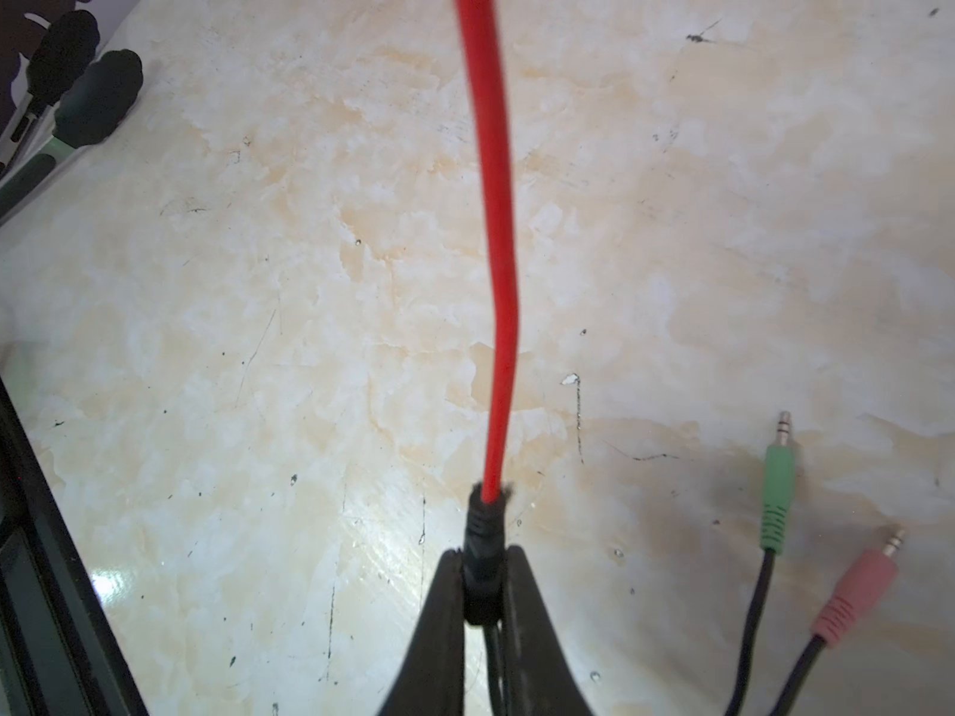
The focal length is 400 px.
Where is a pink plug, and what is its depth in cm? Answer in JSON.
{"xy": [859, 590], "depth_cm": 12.9}
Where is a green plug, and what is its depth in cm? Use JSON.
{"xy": [779, 453], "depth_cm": 14.5}
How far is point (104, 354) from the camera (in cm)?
27.4
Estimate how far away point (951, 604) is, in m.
0.123
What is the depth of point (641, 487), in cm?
15.6
